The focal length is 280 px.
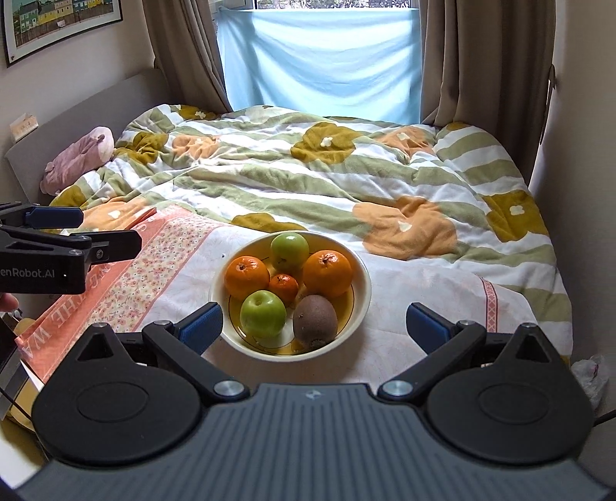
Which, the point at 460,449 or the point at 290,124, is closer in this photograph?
the point at 460,449

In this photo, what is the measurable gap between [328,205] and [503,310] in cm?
54.2

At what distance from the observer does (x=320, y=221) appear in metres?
0.744

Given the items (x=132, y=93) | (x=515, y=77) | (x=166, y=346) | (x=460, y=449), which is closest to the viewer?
(x=460, y=449)

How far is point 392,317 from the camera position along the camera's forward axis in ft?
1.102

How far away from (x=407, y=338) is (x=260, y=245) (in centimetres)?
23.5

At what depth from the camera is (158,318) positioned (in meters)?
0.351

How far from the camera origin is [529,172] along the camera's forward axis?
1.061 metres

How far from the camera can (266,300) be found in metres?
0.304

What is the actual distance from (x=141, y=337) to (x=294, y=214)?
2.327 ft

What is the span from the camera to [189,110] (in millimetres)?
1411

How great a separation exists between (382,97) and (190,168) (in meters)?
1.008

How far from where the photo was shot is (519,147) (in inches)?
40.90

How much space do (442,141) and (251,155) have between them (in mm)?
761

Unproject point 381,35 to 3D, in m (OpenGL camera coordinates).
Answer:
(0.347, 0.992, -1.132)

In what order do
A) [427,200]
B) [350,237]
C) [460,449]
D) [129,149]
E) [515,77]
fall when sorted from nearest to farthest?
[460,449] → [350,237] → [427,200] → [515,77] → [129,149]

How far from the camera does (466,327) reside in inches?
3.30

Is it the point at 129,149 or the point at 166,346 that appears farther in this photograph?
the point at 129,149

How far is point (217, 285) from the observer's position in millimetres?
353

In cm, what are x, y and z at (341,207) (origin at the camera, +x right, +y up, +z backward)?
(8.0, 7.9, -76.8)

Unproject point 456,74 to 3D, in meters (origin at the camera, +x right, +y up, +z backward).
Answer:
(0.573, 0.641, -0.897)

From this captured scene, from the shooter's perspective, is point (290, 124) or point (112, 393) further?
point (290, 124)

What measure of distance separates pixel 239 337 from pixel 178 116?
4.641 ft
